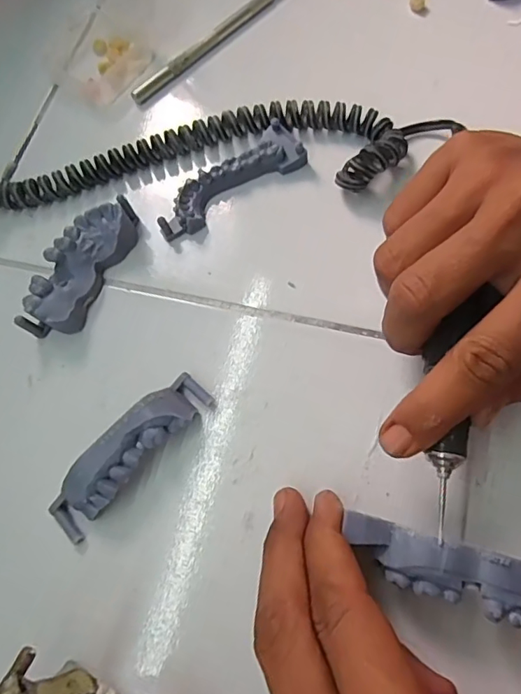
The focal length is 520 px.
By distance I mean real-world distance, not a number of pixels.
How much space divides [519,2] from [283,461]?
313mm

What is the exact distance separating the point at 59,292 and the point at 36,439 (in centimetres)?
7.1

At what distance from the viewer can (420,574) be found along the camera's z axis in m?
0.195

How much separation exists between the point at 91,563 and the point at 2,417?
0.083 metres

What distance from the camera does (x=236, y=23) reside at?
0.315 metres

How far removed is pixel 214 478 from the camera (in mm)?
242

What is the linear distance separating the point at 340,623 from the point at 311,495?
0.065m

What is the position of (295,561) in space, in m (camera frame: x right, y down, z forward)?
(0.013, 0.076, 0.197)

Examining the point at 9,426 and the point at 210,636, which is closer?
the point at 210,636

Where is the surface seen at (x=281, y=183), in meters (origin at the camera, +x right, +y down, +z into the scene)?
(0.012, -0.092, 0.282)

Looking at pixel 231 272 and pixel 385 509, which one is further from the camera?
pixel 231 272

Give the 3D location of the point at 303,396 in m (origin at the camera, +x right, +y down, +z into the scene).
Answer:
(0.021, 0.022, 0.246)

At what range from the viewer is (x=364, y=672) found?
0.161m

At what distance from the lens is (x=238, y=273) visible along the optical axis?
10.60 inches

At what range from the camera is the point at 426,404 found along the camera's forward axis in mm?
191

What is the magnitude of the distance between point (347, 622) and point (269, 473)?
7.7 cm

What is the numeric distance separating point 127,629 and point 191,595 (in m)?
0.028

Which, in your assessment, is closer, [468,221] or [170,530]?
[468,221]

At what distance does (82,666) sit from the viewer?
8.86 inches

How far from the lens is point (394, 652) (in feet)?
0.541

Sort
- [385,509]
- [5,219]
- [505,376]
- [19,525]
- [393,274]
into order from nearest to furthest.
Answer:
[505,376] → [393,274] → [385,509] → [19,525] → [5,219]

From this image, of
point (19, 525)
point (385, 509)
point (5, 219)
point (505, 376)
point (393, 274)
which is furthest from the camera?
point (5, 219)

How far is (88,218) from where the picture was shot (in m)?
0.269
